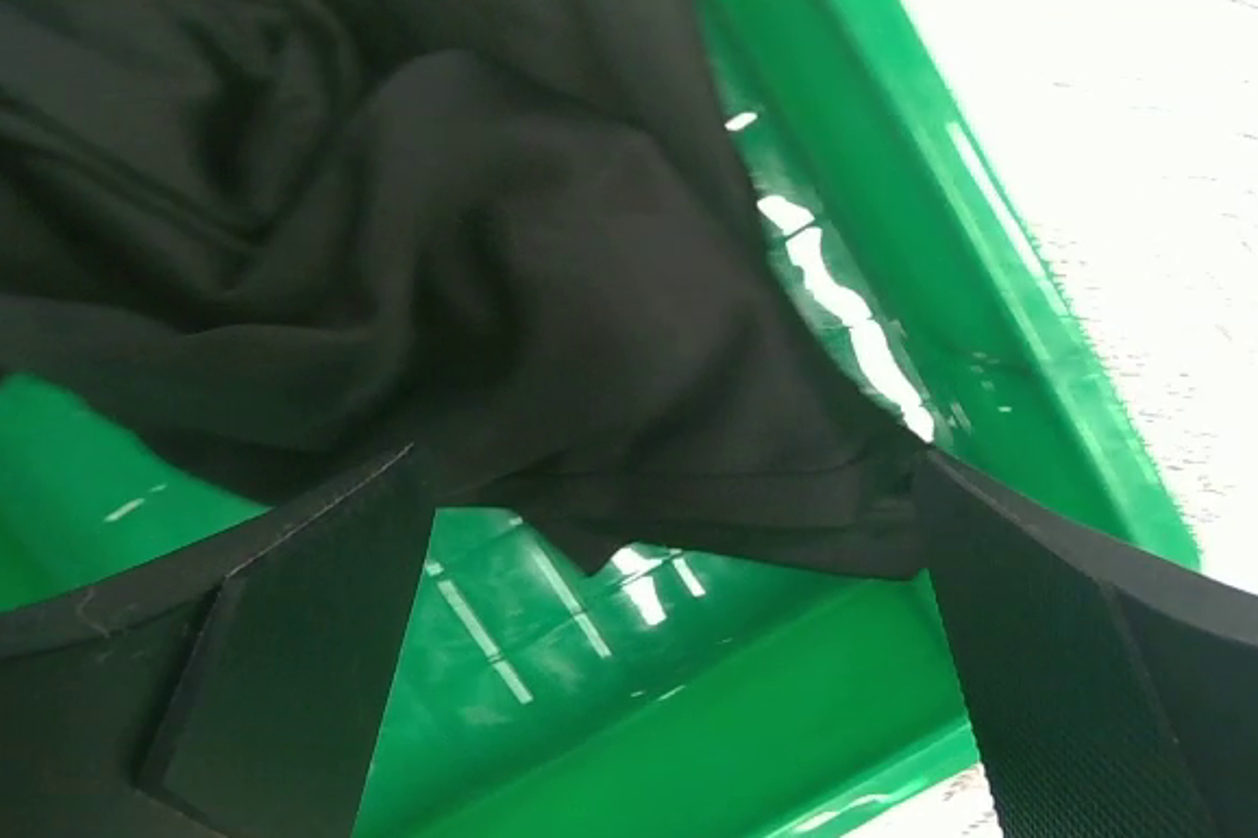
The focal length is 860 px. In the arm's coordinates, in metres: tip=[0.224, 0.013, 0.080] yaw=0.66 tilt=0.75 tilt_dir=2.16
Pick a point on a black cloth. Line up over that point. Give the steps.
Black cloth: pixel (371, 173)
Where the gripper would land: (661, 438)
Offset right in the image ≈ -0.054 m
Offset up in the image ≈ 0.052 m
Image right, in the arm's axes = (cos(yaw), sin(yaw)) = (cos(0.66), sin(0.66)) = (0.790, 0.613)
Image up, in the arm's axes = (-sin(yaw), cos(yaw)) = (-0.613, 0.790)
Move = offset right * image right + offset up * image up = -0.054 * (0.790, 0.613) + 0.052 * (-0.613, 0.790) = (-0.075, 0.008) m
New position = tip + move = (0.224, 0.013) + (-0.075, 0.008) = (0.149, 0.021) m
Distance to move = sqrt((-0.075)^2 + 0.008^2) = 0.075 m
Lined up already (within 0.02 m)? 0.075 >= 0.02, so no
